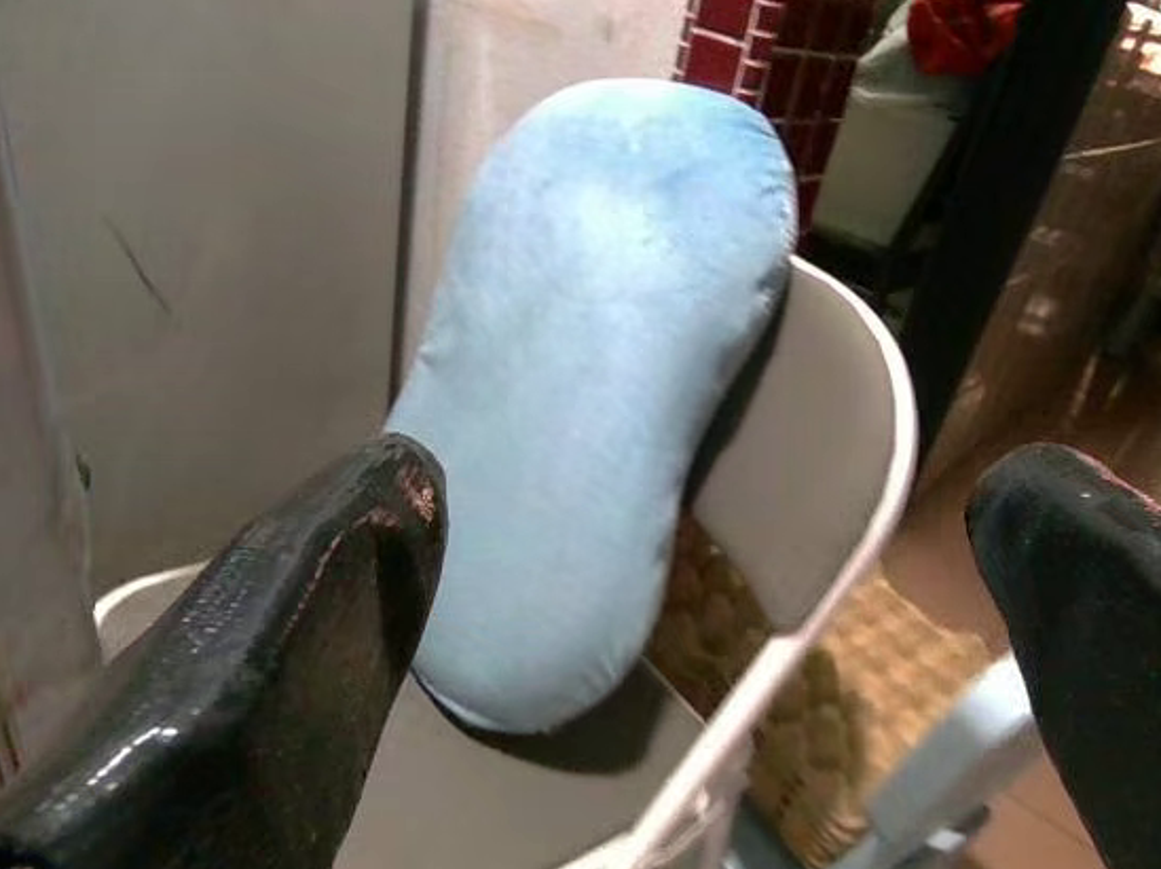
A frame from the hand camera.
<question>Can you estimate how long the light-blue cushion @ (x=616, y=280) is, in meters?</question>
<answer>About 0.467 meters</answer>
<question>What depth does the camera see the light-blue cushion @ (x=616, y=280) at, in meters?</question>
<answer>About 0.565 meters</answer>
